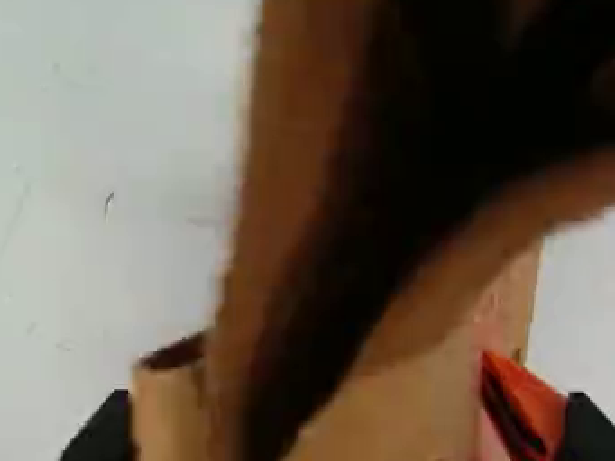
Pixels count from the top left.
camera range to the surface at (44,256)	38 cm
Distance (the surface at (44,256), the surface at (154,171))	12 cm
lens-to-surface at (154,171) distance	35 cm
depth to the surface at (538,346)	36 cm
